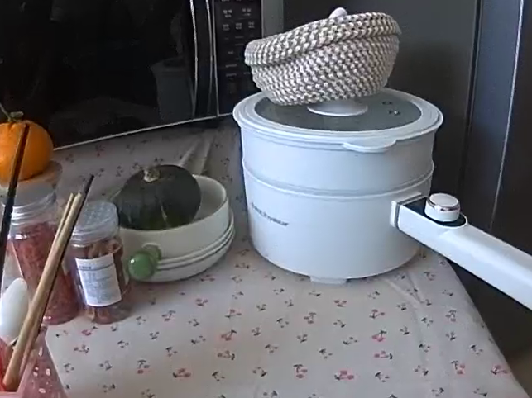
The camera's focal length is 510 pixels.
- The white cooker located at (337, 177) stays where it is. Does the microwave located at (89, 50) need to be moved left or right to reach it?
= right
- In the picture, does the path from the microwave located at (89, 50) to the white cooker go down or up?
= down
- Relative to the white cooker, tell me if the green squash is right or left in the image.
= left
